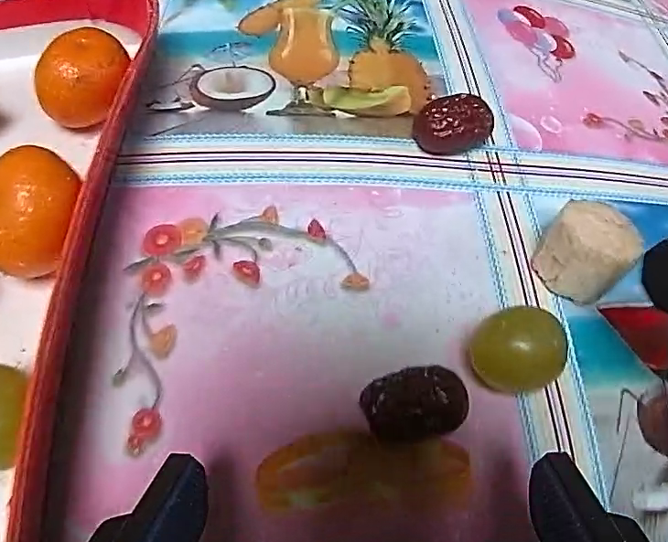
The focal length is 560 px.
Question: Could you work out the distance between point column 253, row 299 and point column 377, row 217? (Unit: centimeters) Format: JSON
Answer: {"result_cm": 4.8}

Question: Could you work out the distance between point column 662, row 216 and point column 37, row 306? (Unit: centimeters) Format: JSON
Answer: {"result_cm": 22.1}

Question: Could you work out the distance between point column 196, row 420 and point column 297, row 261? (Unit: centimeters) Format: JSON
Answer: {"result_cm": 5.6}

Question: What's the depth of point column 253, row 299 in this frame? (Unit: centimeters) Format: JSON
Answer: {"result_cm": 15.8}

Question: What's the camera's distance to point column 662, row 216? (Unit: centimeters) Format: JSON
Answer: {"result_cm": 19.4}

Question: Checking: how far is point column 196, row 420 from my camera right now? (Unit: centimeters) Format: JSON
Answer: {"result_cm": 13.7}

Question: How far away does point column 37, row 306 sit from the point where this was shot? (Unit: centimeters) Format: JSON
Answer: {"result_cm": 14.7}

